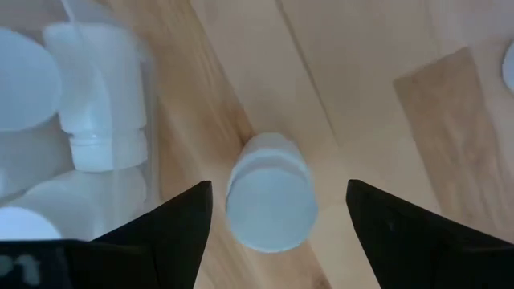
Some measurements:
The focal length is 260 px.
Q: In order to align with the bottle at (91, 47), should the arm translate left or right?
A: left
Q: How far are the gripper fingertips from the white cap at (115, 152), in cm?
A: 8.5 cm
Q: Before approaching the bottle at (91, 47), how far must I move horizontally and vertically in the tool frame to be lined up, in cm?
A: 8.7 cm to the left / 5.8 cm up
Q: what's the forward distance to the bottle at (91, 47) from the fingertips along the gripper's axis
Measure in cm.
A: 3.0 cm
